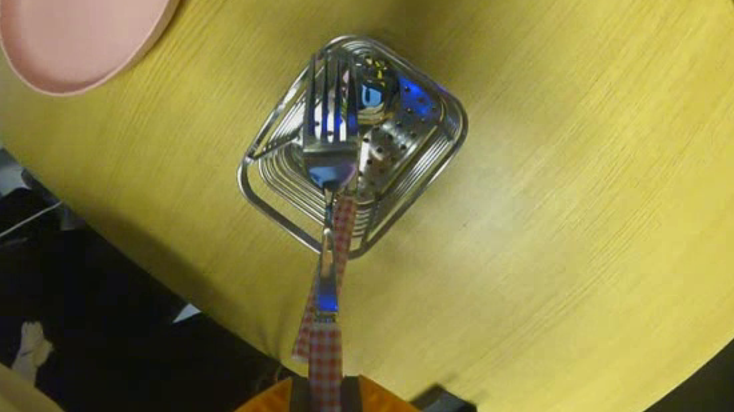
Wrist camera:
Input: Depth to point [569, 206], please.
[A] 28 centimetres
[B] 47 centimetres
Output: [A] 28 centimetres
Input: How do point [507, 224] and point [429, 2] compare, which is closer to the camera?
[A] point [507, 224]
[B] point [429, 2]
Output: [B] point [429, 2]
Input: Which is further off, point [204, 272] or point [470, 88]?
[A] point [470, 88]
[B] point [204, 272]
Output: [B] point [204, 272]
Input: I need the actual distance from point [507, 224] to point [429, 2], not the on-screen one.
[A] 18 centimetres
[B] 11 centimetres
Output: [A] 18 centimetres
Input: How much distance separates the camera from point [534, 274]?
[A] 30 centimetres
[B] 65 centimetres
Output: [A] 30 centimetres
